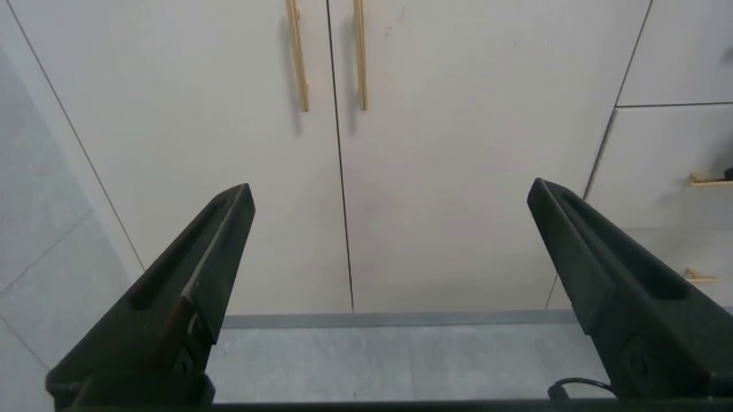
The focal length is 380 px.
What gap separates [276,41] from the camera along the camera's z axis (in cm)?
48.1

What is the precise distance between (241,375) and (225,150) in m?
0.494

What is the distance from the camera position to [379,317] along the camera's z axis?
0.845 metres

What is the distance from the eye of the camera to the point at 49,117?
0.535m

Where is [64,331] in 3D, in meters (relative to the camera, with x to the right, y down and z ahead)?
(-0.489, 0.189, 0.583)

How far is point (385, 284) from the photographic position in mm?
744

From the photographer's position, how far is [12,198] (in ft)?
1.631

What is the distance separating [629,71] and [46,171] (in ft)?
2.822

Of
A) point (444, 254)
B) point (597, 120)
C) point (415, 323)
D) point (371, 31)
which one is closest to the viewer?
point (371, 31)

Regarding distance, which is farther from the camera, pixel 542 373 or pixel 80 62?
pixel 542 373

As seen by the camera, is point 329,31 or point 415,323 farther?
point 415,323

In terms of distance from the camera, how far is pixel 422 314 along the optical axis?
0.823 meters

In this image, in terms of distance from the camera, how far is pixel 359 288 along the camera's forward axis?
75.0 cm

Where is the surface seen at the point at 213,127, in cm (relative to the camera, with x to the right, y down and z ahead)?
(-23.0, -12.8, 54.8)

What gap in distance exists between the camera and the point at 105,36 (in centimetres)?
47.4

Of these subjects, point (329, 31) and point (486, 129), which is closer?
point (329, 31)

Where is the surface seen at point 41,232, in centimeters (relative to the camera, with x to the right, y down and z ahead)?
(-48.9, 2.9, 54.1)

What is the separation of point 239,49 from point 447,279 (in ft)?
1.776

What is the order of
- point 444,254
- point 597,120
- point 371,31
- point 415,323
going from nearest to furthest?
1. point 371,31
2. point 597,120
3. point 444,254
4. point 415,323

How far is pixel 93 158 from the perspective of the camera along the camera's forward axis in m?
0.572

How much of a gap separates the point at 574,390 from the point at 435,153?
567 mm

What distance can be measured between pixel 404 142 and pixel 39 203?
55.2cm

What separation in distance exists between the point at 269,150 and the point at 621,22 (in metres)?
0.514
